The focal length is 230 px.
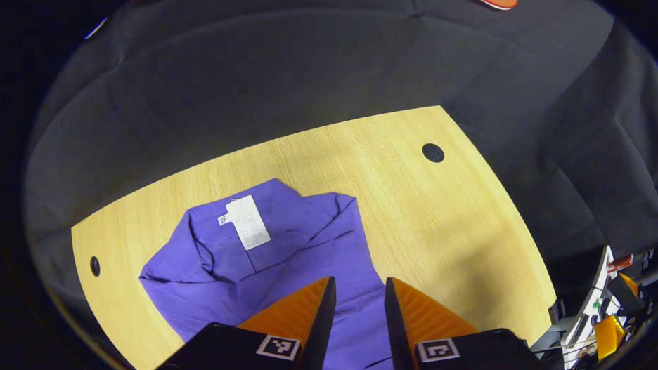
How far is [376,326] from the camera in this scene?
28.5 cm

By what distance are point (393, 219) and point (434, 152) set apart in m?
0.214

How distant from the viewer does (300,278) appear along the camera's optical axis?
32.0cm

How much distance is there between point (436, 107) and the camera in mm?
547

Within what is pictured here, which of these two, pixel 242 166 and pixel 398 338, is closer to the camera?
pixel 398 338

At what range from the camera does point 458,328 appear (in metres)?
0.068

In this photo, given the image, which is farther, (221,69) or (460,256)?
(460,256)

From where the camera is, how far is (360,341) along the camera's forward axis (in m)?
0.272

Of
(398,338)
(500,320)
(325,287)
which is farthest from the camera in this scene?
(500,320)

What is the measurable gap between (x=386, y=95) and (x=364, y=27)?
0.209 m

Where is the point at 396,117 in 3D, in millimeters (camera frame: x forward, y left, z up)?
(507, -158, 189)

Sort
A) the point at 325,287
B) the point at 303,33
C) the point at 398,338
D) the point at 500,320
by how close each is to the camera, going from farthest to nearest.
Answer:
1. the point at 500,320
2. the point at 303,33
3. the point at 325,287
4. the point at 398,338

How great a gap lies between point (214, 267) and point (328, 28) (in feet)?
1.427

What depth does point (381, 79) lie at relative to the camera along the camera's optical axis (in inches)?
14.48

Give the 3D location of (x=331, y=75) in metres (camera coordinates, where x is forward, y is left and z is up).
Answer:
(0.324, 0.002, 0.201)

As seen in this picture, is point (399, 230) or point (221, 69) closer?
point (221, 69)

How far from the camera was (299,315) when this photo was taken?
0.093m

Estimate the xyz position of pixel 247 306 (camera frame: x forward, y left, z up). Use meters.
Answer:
(0.292, 0.138, -0.214)

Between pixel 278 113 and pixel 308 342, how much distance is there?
380mm

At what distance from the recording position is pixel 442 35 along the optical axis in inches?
10.42

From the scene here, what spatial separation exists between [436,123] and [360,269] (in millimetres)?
443

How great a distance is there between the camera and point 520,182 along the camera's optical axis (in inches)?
23.31

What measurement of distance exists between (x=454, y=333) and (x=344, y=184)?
35.2 cm
